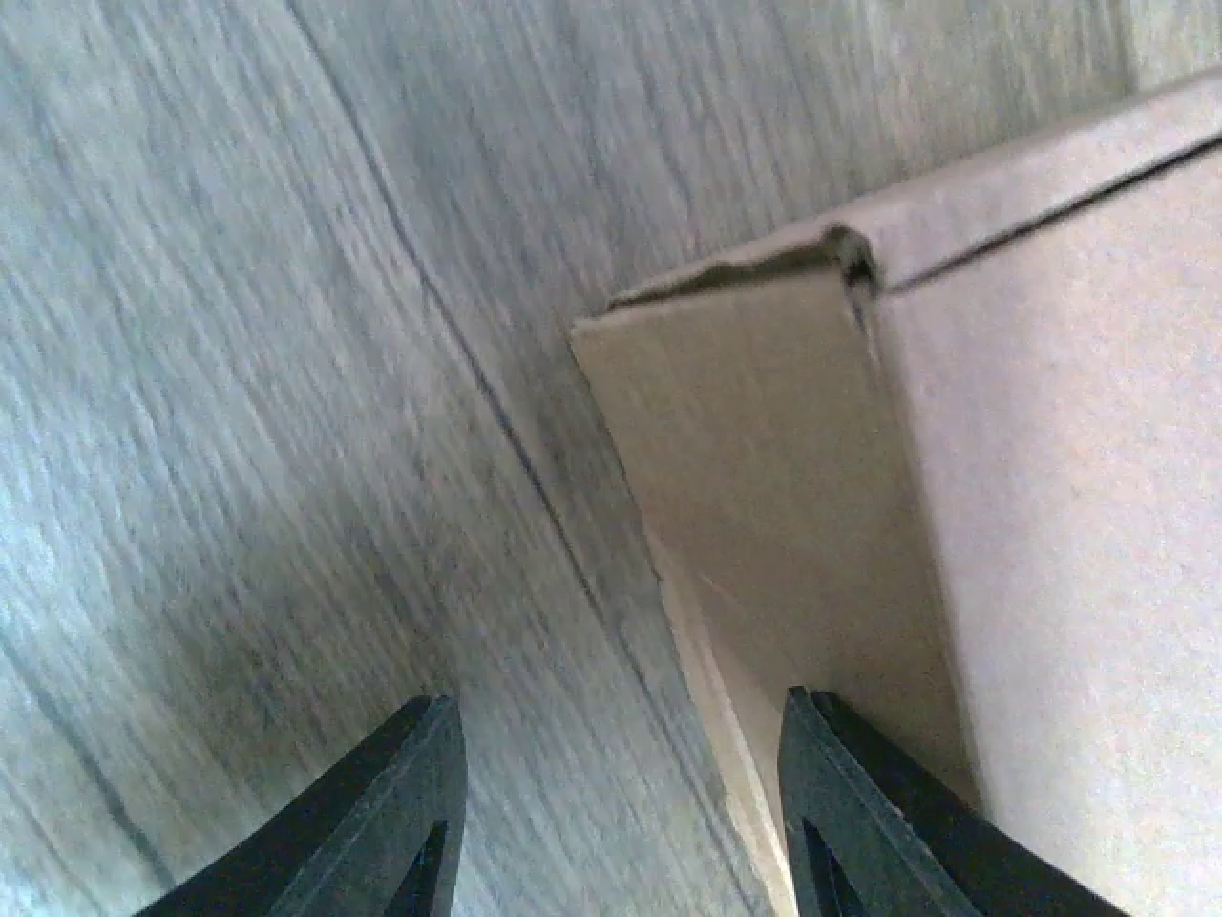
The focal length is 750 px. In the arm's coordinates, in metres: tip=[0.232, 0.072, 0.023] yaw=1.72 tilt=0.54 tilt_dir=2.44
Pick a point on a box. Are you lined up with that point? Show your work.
Box: pixel (913, 425)
Spot straight below the gripper: (578, 694)
Offset right in the picture ~ 0.008 m
Offset up in the picture ~ 0.040 m
Picture right, in the arm's axes = (cos(yaw), sin(yaw)) = (cos(1.72), sin(1.72)) = (-0.149, 0.989)
Picture up, in the arm's axes = (-sin(yaw), cos(yaw)) = (-0.989, -0.149)
Move = offset right * picture right + offset up * picture up = 0.008 * (-0.149, 0.989) + 0.040 * (-0.989, -0.149) = (-0.041, 0.002) m
Target = tip + move = (0.232, 0.072) + (-0.041, 0.002) = (0.191, 0.074) m
Length of the move = sqrt((-0.041)**2 + 0.002**2) = 0.041 m
Lined up (within 0.02 m)? 0.041 >= 0.02, so no
